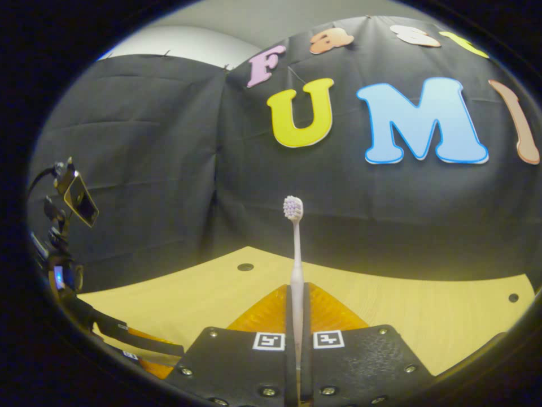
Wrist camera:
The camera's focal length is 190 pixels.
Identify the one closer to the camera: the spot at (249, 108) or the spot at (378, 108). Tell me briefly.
The spot at (378, 108) is in front.
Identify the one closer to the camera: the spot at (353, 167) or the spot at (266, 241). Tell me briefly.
The spot at (353, 167) is in front.
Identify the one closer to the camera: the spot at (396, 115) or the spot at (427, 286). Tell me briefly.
The spot at (427, 286) is in front.
